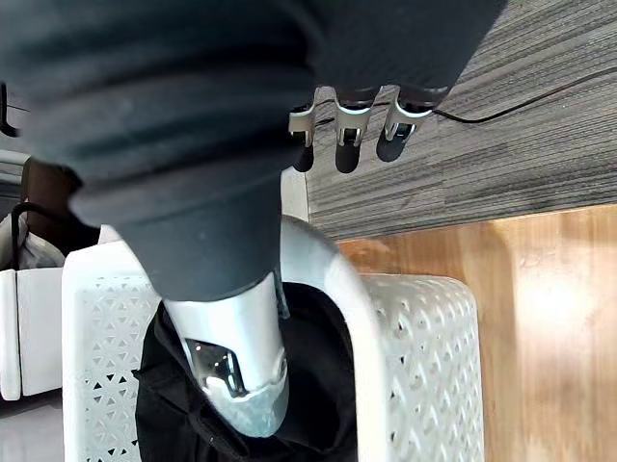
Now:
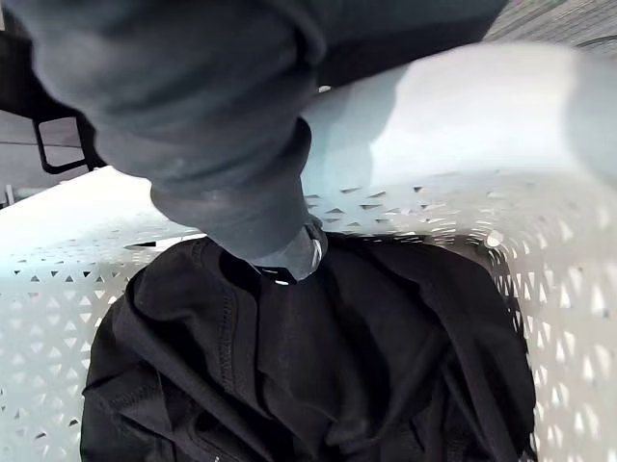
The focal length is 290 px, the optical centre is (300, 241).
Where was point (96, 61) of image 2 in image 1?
moved
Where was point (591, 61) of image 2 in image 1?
moved
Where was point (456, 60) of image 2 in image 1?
moved
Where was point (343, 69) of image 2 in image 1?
moved
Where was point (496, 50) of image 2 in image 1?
moved
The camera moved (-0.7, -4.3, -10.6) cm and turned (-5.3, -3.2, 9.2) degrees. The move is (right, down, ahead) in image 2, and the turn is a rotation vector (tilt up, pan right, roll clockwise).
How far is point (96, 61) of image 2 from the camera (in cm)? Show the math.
Same point in image 1: it moved, so can't triangulate
Depth ≈ 3.6 cm
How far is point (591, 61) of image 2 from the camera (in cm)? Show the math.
Same point in image 1: it moved, so can't triangulate
Depth ≈ 4.7 cm
